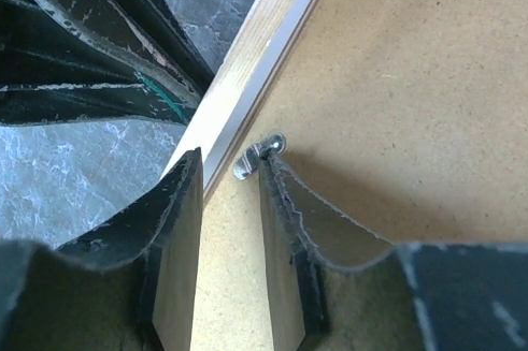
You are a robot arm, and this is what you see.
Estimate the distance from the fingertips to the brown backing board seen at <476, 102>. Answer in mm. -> 73
